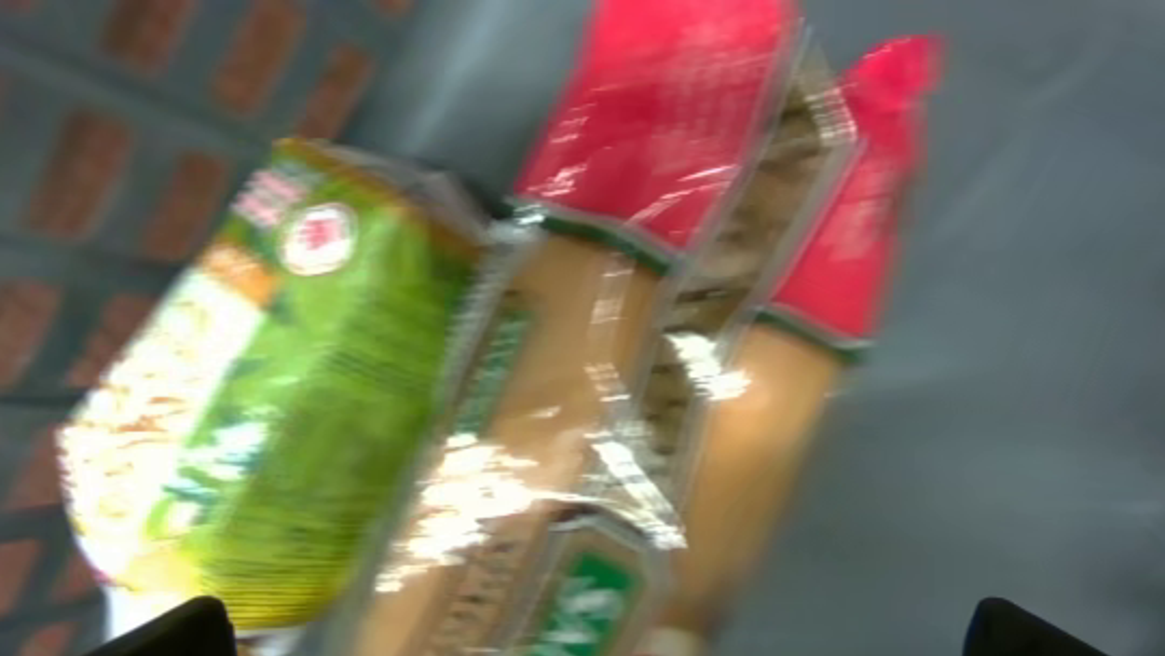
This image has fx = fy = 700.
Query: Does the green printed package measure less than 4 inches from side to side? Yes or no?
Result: yes
